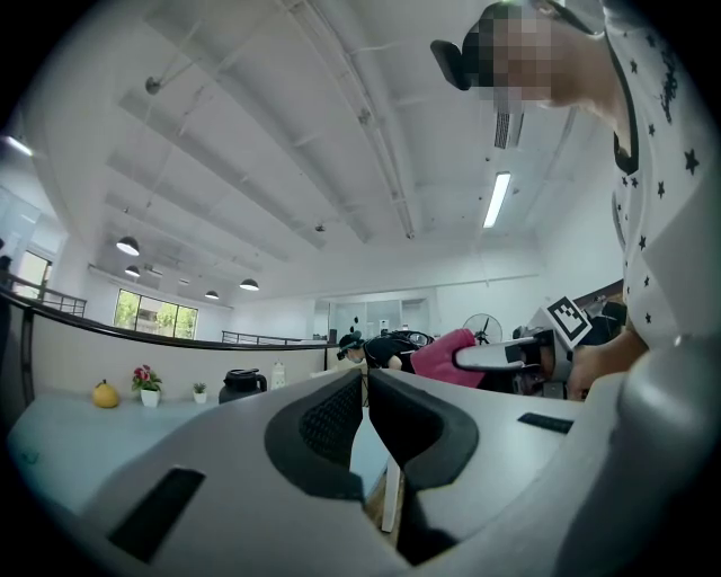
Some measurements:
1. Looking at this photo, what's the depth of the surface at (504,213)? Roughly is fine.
~2.67 meters
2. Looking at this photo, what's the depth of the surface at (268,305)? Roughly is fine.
~5.26 meters
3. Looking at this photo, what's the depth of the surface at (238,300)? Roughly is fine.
~5.79 meters
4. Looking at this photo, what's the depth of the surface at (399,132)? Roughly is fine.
~1.70 meters
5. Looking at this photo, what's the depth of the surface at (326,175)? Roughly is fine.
~2.60 meters
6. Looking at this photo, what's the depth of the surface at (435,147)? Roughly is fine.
~1.89 meters
